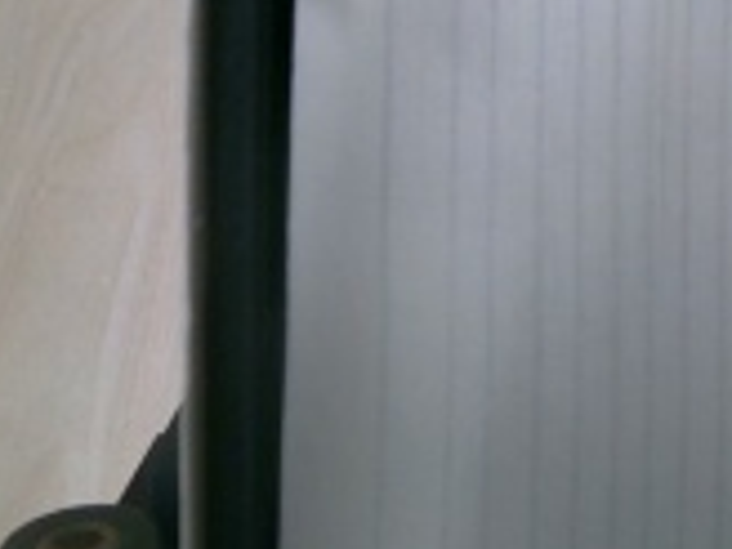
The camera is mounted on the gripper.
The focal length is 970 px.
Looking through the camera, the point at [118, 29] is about 27 cm away.
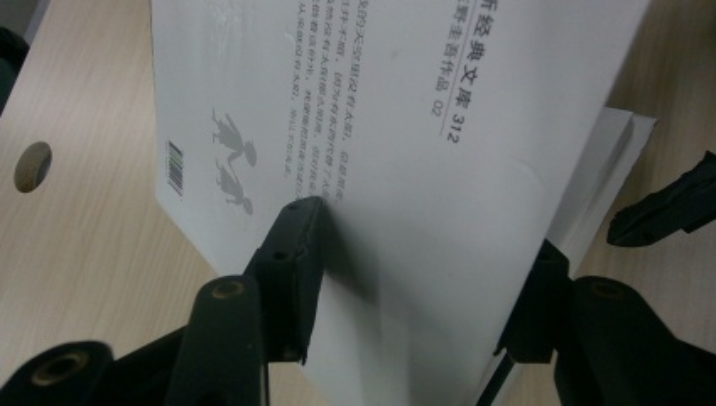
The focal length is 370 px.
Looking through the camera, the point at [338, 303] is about 11 cm away.
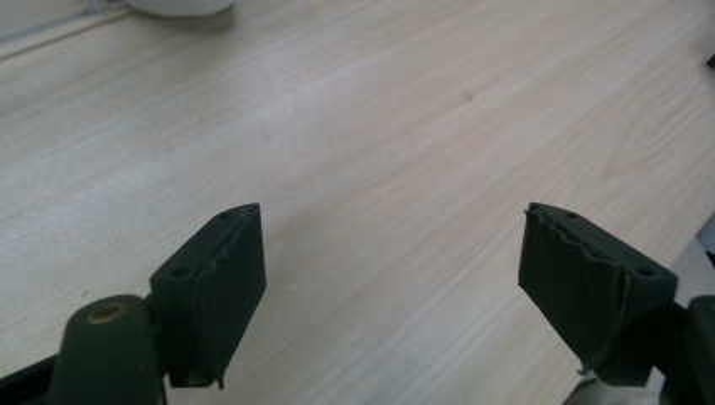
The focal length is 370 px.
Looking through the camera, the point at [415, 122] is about 17 cm away.
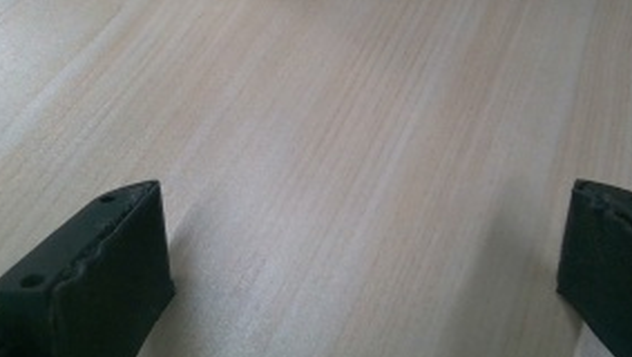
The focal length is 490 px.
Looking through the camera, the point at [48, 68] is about 13 cm away.
